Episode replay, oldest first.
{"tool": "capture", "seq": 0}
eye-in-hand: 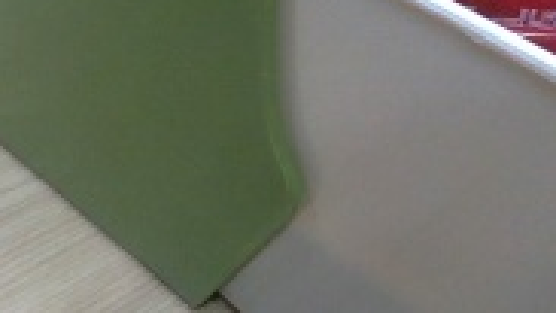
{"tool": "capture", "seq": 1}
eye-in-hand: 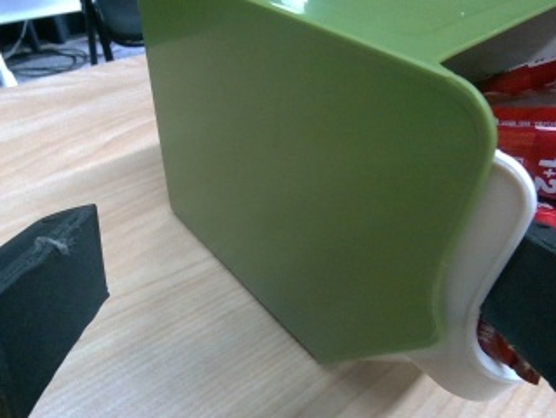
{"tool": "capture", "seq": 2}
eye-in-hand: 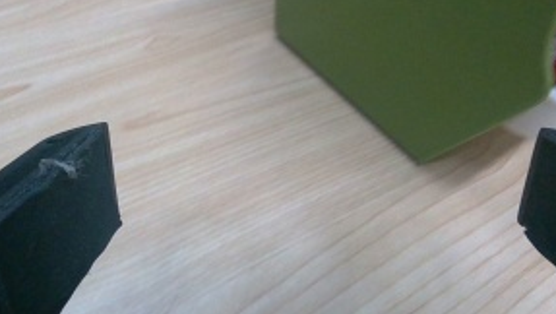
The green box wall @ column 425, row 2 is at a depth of fifteen centimetres.
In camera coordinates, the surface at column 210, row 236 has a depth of seventeen centimetres.
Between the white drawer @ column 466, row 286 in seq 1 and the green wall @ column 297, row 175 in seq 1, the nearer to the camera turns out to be the white drawer.
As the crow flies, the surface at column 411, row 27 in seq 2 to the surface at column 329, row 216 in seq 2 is eight centimetres.
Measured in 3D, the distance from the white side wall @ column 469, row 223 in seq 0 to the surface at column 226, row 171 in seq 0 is six centimetres.
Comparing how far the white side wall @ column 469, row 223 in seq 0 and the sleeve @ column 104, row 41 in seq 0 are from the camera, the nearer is the white side wall.
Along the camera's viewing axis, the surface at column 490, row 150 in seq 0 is eight centimetres out.
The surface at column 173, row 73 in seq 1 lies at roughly fifteen centimetres from the camera.
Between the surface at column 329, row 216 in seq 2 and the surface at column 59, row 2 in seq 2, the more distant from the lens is the surface at column 59, row 2 in seq 2.
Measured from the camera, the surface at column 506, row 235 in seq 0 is nine centimetres away.
